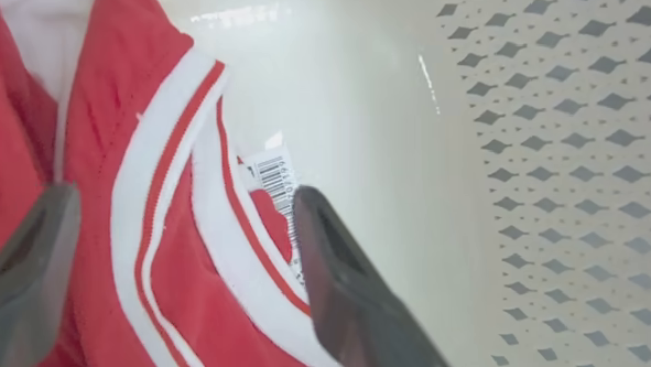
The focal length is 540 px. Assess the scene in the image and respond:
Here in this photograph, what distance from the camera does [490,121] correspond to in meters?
0.23

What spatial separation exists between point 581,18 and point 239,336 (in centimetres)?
15.0

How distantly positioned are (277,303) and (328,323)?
0.09 metres

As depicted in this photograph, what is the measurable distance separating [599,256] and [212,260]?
5.38 inches

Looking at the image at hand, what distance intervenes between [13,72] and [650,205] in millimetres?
200

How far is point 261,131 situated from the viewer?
21.3 centimetres

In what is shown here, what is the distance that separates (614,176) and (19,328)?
194 millimetres

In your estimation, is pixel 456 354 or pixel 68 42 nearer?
pixel 68 42

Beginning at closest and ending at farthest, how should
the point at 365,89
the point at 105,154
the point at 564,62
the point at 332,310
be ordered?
the point at 332,310 < the point at 105,154 < the point at 564,62 < the point at 365,89

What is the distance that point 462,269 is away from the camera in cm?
25.2

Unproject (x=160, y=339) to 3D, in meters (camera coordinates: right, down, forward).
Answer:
(-0.044, 0.043, 0.139)

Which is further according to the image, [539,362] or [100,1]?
[539,362]

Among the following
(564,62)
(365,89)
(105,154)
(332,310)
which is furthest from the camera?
(365,89)

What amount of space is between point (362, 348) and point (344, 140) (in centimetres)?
15.4

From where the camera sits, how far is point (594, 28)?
0.19 m

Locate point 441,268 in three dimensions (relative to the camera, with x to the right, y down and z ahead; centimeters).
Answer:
(4.8, 3.7, 25.4)

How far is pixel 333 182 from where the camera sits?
0.761ft

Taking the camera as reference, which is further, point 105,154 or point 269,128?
point 269,128

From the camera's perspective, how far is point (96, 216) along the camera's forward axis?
12.4 centimetres

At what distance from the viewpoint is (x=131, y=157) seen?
0.13 m

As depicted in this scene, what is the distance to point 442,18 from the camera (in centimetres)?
22.5

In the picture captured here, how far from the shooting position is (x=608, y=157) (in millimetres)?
206

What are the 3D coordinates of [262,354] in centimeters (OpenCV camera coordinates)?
(-2.1, 5.7, 18.0)
